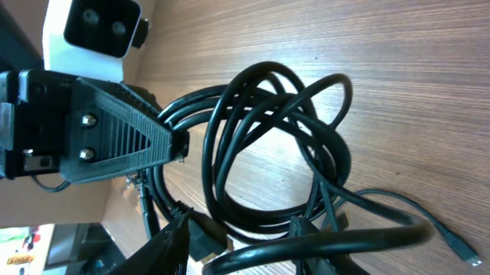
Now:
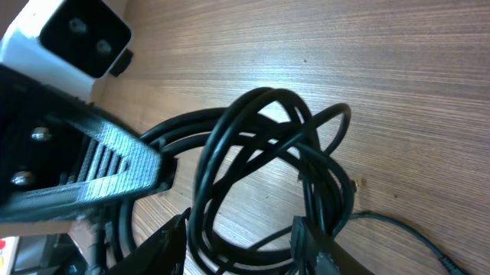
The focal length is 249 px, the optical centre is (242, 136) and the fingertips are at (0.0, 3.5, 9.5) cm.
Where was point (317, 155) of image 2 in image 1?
[313, 123]
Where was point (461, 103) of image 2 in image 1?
[453, 89]
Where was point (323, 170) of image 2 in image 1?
[321, 137]
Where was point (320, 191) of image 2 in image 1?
[320, 154]
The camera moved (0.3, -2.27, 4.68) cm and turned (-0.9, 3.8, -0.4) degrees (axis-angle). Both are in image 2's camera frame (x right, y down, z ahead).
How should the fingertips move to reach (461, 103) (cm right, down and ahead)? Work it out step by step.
In image 1: (453, 89)
Lens distortion: small
With the camera's turn undone = (453, 89) rotated by (0.9, -3.8, 0.4) degrees = (427, 89)
Shift in x = 427 - 461 = -34 px
Pixels from centre = 427 - 242 = 185 px
Depth = (focal length * move right - pixels from centre * move ahead) / shift = (249 * 0.3 - 185 * 4.68) / (-34) = (74.7 - 865.8) / (-34) = -791.1 / (-34) = 23.3 cm
Right of the camera ≈ 20.8 cm
Down from the camera ≈ -3.2 cm
From the fingertips = (right, down, depth) - fingertips = (20.8, -3.2, 23.3) - (0.0, 3.5, 9.5) = (20.8, -6.7, 13.8) cm
Between the fingers? no
